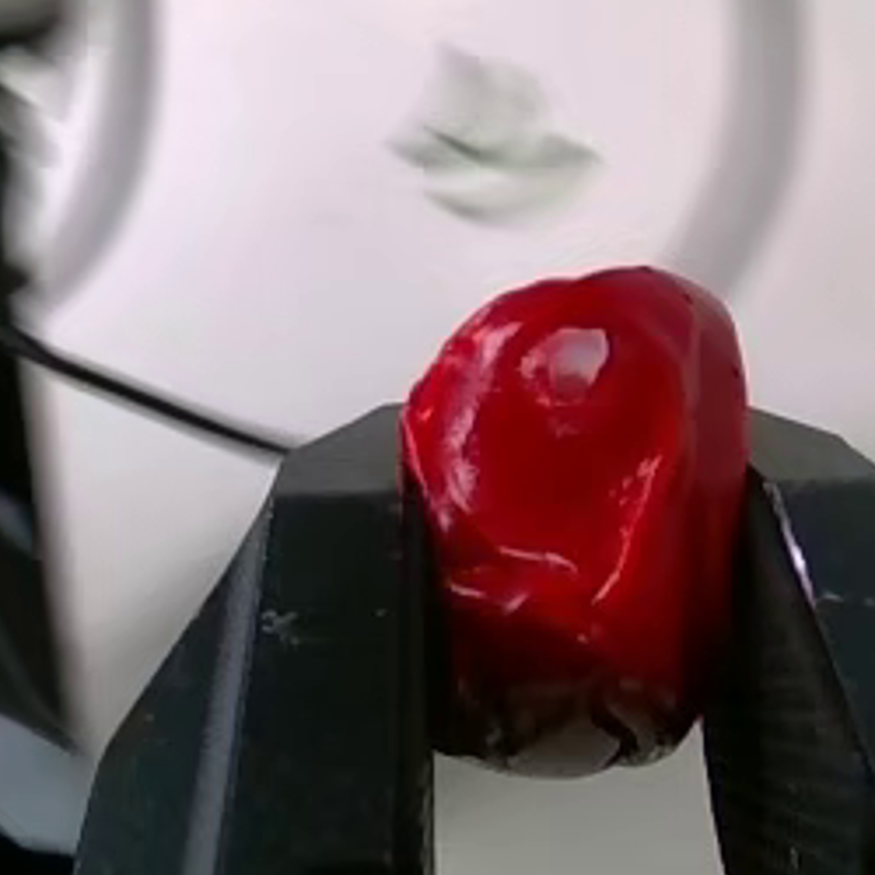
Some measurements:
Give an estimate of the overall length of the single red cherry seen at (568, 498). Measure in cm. about 2.7 centimetres
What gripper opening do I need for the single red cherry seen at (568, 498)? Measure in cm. about 1.7 centimetres
